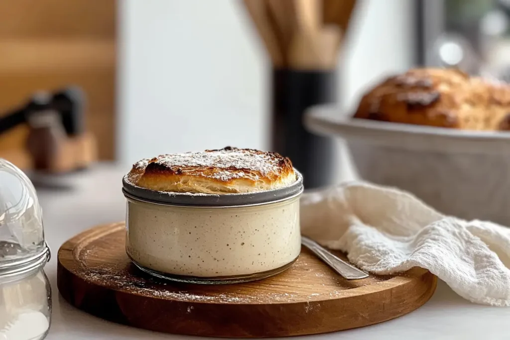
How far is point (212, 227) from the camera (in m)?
0.721
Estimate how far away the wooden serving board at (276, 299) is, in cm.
70.9
